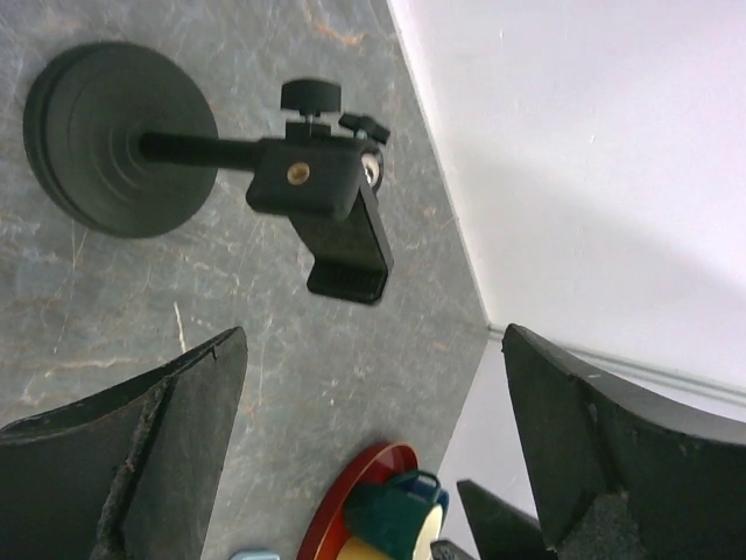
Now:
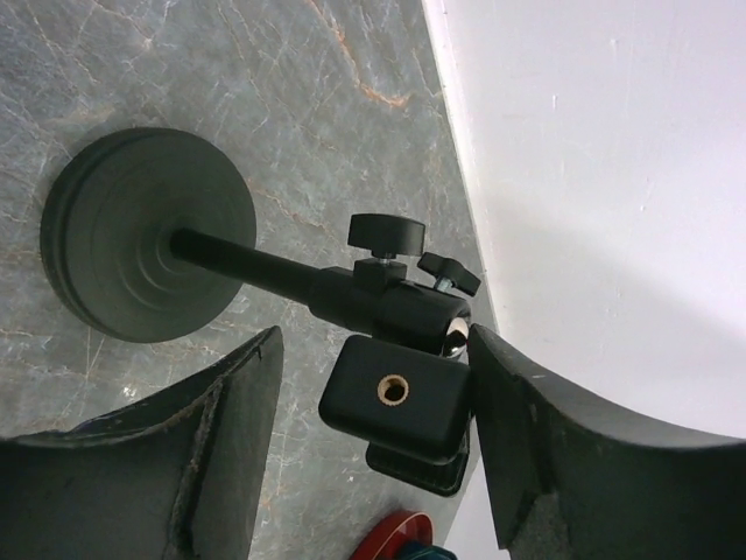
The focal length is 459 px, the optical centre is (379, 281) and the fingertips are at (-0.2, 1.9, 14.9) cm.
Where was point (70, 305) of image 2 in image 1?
[54, 194]
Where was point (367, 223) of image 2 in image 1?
[293, 87]
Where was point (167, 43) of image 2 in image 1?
out of view
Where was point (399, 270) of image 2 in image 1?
[323, 127]
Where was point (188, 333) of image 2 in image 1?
[163, 232]
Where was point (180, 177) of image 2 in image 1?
[144, 86]
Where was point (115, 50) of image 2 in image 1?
out of view
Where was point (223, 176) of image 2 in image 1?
[183, 89]
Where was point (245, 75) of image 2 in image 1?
[200, 2]
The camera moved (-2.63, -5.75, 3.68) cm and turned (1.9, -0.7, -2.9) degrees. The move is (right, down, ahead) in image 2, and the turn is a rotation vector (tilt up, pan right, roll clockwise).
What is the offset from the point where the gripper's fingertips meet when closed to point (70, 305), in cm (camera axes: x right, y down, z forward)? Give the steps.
Match in image 1: (54, 194)
Lens distortion: small
Without the rotation = (54, 194) rotated by (-1.9, 0.7, 2.9) degrees = (69, 194)
Disparity in y = 194 − 305 = -111 px
Pixels from centre = 194 − 281 = -87 px
Depth = (focal length × move down − pixels from centre × move ahead) ÷ disparity = (459 × (-5.75) − (-87) × 3.68) ÷ (-111) = (-2639.25 − (-320.16)) ÷ (-111) = -2319.09 ÷ (-111) = 20.9 cm
Right of the camera ≈ -14.3 cm
Down from the camera ≈ 1.1 cm
From the fingertips = (right, down, depth) − fingertips = (-14.3, 1.1, 20.9) − (-0.2, 1.9, 14.9) = (-14.1, -0.8, 6.0) cm
Would closing now pinch that exact spot? no
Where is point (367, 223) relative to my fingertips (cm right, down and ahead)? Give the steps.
Match in image 1: (293, 87)
Lens distortion: small
Without the rotation = (293, 87) rotated by (-1.9, 0.7, 2.9) degrees = (309, 101)
Disparity in y = 101 − 223 = -122 px
Pixels from centre = 101 − 281 = -180 px
Depth = (focal length × move down − pixels from centre × move ahead) ÷ disparity = (459 × (-5.75) − (-180) × 3.68) ÷ (-122) = (-2639.25 − (-662.4)) ÷ (-122) = -1976.85 ÷ (-122) = 16.2 cm
Right of the camera = (x − centre x) × depth ÷ focal length = (367 − 379) × 16.2 ÷ 459 = -0.4 cm
Down from the camera = (y − centre y) × depth ÷ focal length = (223 − 281) × 16.2 ÷ 459 = -2.0 cm
From the fingertips = (right, down, depth) − fingertips = (-0.4, -2.0, 16.2) − (-0.2, 1.9, 14.9) = (-0.2, -3.9, 1.3) cm
Would closing now pinch that exact spot? no
